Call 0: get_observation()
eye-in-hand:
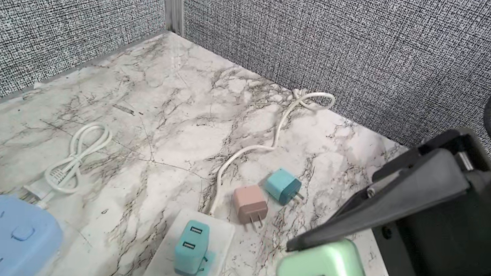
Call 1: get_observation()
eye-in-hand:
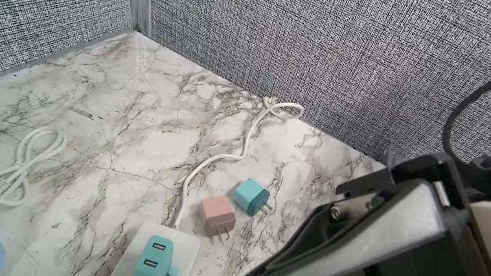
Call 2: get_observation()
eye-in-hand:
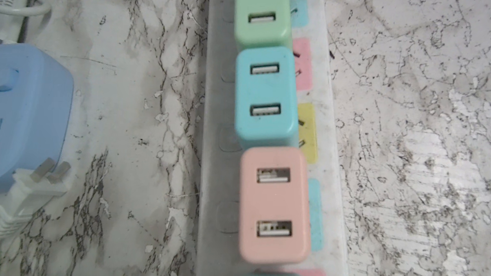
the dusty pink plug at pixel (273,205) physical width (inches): 1.0
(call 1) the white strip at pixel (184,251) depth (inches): 12.9
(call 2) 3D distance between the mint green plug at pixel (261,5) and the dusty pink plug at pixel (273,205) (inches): 3.3
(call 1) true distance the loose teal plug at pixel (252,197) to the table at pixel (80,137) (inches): 11.0
